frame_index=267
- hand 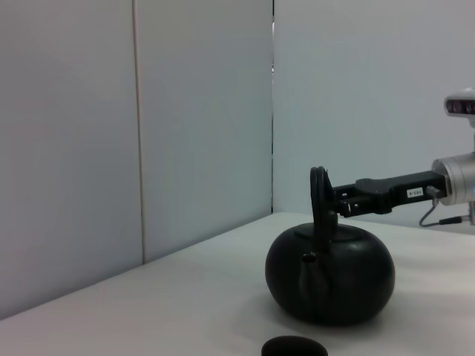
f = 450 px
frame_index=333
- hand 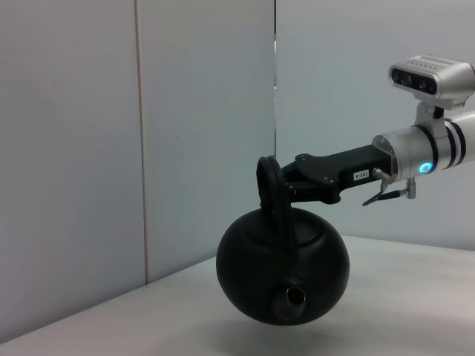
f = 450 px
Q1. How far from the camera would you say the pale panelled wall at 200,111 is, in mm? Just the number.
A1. 724

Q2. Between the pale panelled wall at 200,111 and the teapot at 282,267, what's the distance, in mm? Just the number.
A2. 395

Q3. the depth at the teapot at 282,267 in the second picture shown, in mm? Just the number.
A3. 388

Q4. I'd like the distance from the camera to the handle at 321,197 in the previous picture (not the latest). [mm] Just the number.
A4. 440

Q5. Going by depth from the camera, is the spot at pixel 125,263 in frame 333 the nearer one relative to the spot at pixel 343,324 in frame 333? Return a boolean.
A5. false

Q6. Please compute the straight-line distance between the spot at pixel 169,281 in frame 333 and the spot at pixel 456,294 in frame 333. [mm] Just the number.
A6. 383

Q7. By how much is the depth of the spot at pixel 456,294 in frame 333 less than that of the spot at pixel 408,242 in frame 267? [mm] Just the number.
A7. 160

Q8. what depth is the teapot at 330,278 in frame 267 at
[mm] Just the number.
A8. 415

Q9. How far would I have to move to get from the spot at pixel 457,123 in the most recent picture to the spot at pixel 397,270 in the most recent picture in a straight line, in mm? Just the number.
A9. 280

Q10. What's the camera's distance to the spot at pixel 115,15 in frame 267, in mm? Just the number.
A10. 568

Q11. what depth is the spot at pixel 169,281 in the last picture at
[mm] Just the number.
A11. 655

